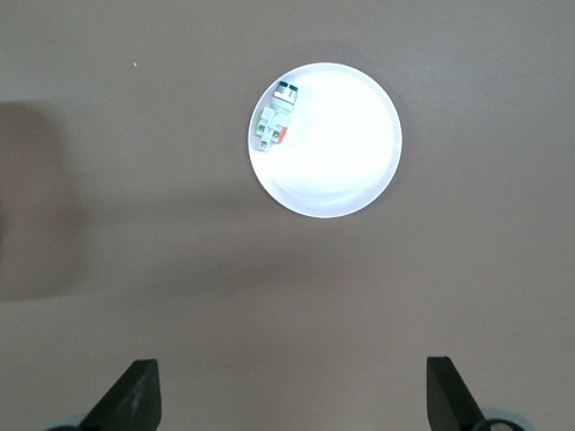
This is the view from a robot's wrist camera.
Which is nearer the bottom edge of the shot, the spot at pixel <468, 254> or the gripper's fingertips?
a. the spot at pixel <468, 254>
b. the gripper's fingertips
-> b. the gripper's fingertips
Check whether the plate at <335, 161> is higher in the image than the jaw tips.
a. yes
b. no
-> a. yes
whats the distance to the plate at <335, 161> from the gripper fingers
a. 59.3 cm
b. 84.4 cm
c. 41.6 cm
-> c. 41.6 cm
